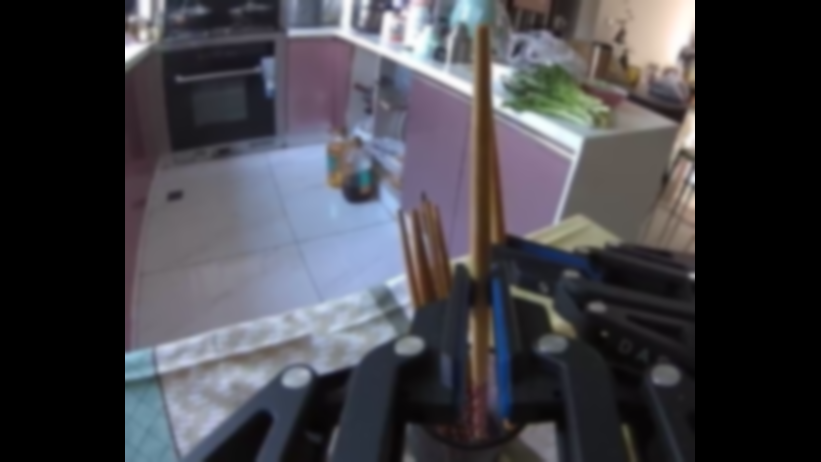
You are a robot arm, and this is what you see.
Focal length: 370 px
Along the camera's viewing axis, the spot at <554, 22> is 324 cm out.
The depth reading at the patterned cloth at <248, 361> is 33 cm.
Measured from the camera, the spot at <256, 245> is 158 cm away.
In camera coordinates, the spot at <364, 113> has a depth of 194 cm.
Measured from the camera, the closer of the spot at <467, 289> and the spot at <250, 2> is the spot at <467, 289>.
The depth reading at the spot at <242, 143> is 220 cm.
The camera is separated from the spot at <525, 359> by 8 cm.
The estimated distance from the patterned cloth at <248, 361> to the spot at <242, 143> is 221 cm.
